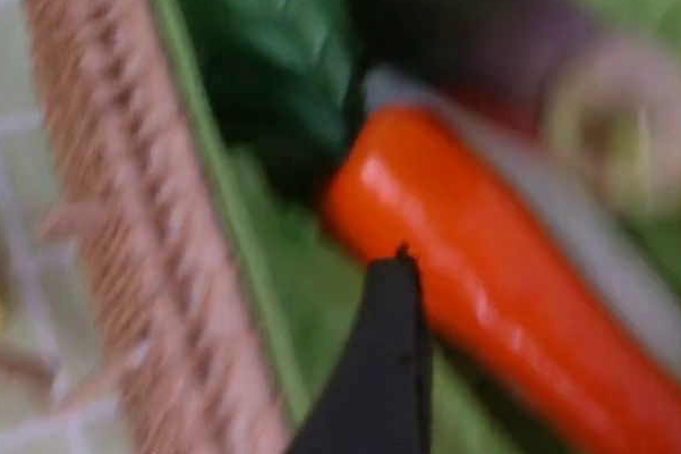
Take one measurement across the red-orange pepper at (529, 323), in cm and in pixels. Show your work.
Real size ≈ 3.0 cm
Edges: (487, 369), (578, 273)
Size in pixels = sqrt((578 - 487)^2 + (369 - 273)^2) = 132 px
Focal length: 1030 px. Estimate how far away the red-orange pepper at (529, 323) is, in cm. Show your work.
Depth = focal length * real size / size in pixels = 1030 * 3.0 / 132 = 23.4 cm
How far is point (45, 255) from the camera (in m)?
0.310
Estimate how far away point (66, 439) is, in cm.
28.5
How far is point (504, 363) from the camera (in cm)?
23.2
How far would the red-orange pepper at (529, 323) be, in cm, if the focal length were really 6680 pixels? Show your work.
Depth = focal length * real size / size in pixels = 6680 * 3.0 / 132 = 151.8 cm
